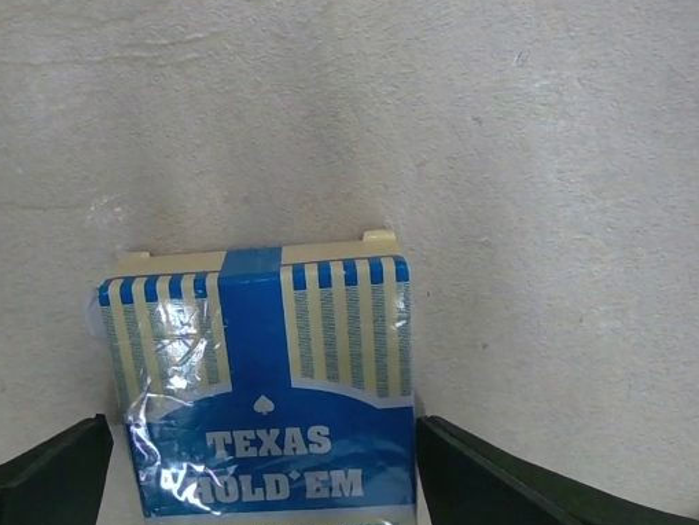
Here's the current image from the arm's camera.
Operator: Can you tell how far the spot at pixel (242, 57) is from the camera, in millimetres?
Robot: 130 mm
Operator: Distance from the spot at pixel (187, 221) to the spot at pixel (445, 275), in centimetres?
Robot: 6.3 cm
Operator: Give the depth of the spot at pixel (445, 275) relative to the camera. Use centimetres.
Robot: 14.7 cm
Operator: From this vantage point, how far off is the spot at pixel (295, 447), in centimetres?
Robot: 13.3 cm
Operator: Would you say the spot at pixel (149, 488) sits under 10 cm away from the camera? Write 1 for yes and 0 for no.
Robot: 0
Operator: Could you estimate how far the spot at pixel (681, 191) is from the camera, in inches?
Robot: 5.7 in
